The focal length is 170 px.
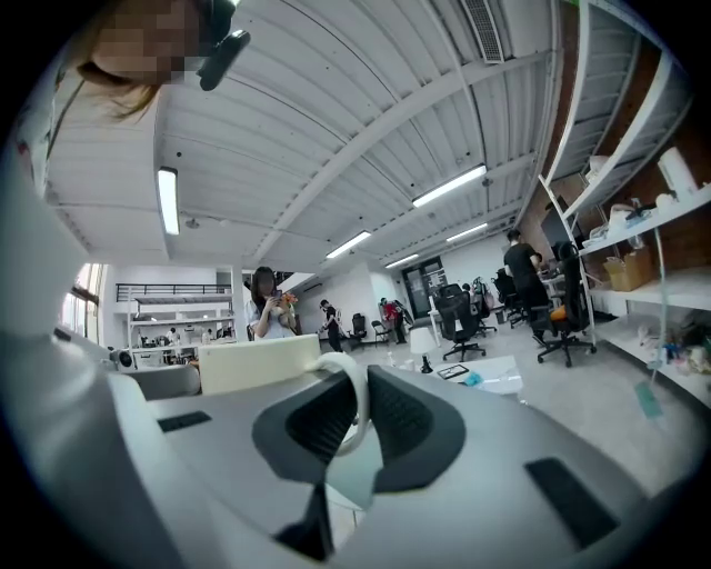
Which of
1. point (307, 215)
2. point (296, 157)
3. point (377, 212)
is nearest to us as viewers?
point (296, 157)

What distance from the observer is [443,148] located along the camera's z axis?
1.885 metres

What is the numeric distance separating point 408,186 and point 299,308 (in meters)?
5.384

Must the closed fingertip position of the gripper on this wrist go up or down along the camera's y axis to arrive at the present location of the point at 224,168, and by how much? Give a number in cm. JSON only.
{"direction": "up", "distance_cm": 145.1}

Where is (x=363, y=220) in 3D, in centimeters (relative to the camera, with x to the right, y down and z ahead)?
(8.6, -133.7, 350.0)

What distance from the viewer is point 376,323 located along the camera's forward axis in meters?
5.052

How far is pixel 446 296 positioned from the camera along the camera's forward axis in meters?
2.269

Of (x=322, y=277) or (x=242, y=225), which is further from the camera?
(x=322, y=277)

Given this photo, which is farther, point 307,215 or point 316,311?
point 316,311

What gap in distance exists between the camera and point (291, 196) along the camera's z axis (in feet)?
7.640

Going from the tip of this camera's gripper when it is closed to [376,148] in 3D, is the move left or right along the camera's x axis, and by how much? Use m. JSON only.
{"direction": "right", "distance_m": 0.217}

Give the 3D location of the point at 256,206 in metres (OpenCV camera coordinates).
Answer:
(-1.673, -1.224, 2.303)

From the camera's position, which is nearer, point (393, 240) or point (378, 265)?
point (393, 240)

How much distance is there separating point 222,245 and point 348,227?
280.9cm

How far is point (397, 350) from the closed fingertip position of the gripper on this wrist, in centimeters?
438.2

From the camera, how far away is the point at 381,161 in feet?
6.770

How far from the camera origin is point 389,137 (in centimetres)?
167.8

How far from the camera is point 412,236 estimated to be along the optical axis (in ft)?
16.011

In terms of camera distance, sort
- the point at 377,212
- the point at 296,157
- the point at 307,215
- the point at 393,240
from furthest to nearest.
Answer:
the point at 393,240, the point at 377,212, the point at 307,215, the point at 296,157

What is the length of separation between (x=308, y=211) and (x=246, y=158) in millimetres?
1400

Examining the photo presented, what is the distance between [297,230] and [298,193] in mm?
1083

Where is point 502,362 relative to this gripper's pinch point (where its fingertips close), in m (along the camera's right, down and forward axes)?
(1.062, 0.545, 0.832)

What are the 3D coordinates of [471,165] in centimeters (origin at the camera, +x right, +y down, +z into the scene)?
(192.4, -201.9, 220.7)

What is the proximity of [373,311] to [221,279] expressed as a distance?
8.027 metres

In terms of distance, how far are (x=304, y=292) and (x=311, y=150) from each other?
16.602ft

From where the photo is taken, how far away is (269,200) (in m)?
2.283

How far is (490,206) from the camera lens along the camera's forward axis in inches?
144.14
